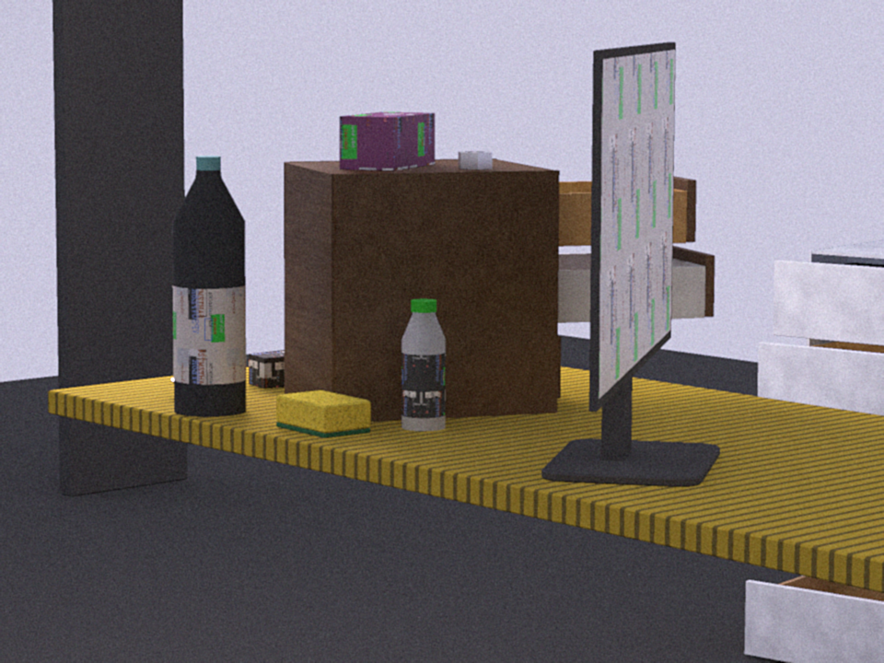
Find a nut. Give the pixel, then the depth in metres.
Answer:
(474, 159), 3.086 metres

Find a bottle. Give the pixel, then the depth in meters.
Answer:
(209, 298), 3.052 meters

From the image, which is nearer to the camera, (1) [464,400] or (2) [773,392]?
(1) [464,400]

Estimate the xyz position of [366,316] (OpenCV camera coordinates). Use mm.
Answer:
(-90, -18, 3023)

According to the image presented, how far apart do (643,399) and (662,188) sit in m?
0.416

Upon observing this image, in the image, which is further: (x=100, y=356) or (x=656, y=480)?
(x=100, y=356)

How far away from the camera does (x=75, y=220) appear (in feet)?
20.204

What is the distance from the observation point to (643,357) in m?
2.779

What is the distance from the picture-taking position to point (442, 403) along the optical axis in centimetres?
298.6

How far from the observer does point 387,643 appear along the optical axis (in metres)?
4.822

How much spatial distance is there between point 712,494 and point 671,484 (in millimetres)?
52

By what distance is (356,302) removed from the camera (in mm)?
3017

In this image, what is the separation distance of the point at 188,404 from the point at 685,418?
599mm

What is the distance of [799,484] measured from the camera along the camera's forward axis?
2653 mm

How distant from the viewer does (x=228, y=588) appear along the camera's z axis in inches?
207.22

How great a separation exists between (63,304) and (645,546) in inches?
61.19

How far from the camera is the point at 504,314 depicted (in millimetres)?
3075

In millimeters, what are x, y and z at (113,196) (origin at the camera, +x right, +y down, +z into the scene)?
(-801, -329, 6226)

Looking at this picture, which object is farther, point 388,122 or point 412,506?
point 412,506
